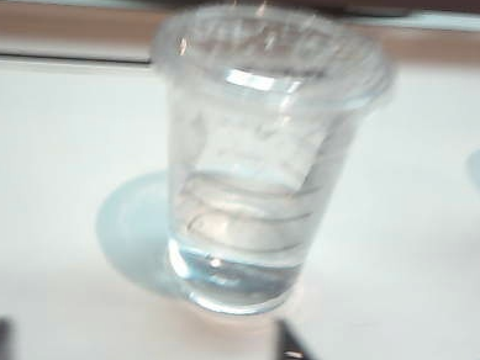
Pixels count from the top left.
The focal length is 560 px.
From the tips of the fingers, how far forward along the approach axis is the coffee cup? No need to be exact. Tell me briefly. I'd say 4 inches.
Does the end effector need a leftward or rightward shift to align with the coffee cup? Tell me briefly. I'm going with right.
